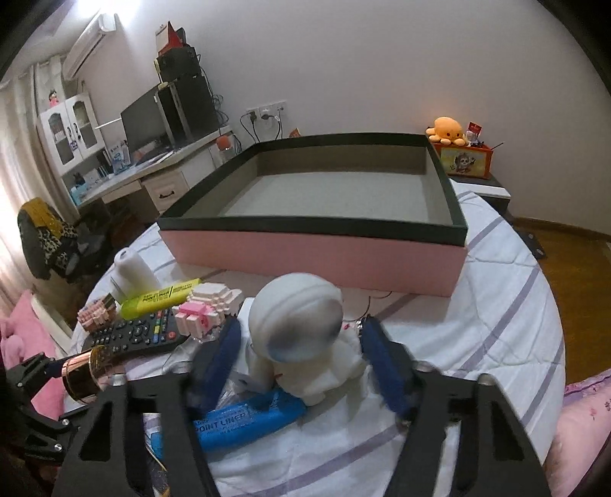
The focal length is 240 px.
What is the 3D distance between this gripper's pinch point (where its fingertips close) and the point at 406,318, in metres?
0.07

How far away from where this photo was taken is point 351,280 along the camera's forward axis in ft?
0.55

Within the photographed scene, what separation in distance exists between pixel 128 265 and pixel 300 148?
0.29 metres

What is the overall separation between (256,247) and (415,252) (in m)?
0.12

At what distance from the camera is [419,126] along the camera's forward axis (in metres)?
0.97

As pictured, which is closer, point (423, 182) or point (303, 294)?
point (303, 294)

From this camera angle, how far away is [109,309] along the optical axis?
0.19 meters

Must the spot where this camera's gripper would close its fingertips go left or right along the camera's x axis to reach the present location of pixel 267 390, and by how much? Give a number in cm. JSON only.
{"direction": "left", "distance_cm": 2.1}

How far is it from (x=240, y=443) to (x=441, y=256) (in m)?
0.16

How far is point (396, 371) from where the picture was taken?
0.231ft

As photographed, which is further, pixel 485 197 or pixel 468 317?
pixel 485 197

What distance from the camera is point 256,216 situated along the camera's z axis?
164mm

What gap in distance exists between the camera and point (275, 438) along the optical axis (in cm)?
10.3

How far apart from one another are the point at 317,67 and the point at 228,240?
1196 millimetres

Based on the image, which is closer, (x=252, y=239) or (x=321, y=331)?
(x=321, y=331)

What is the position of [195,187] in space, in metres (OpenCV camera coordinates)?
(-0.132, -0.092, 0.263)

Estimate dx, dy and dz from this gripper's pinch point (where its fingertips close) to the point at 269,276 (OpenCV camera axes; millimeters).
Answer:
(-28, -24, 71)

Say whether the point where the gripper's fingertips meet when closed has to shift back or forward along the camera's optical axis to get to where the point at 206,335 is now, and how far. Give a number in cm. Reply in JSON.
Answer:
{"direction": "forward", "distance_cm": 2.1}

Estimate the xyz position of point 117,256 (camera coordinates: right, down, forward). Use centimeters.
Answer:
(-19.9, -0.6, 19.8)

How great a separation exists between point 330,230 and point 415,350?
92 mm

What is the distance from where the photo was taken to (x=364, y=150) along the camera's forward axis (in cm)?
30.6

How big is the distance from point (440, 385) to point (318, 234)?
0.375ft

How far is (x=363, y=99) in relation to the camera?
95.8 centimetres

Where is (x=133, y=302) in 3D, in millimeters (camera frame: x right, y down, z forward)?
(-170, 41, 192)

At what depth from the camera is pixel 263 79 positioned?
983 mm

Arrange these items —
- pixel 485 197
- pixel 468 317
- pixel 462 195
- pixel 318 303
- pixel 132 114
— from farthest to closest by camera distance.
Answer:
pixel 132 114
pixel 485 197
pixel 462 195
pixel 468 317
pixel 318 303

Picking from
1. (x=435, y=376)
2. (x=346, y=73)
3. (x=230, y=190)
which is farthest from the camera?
(x=346, y=73)
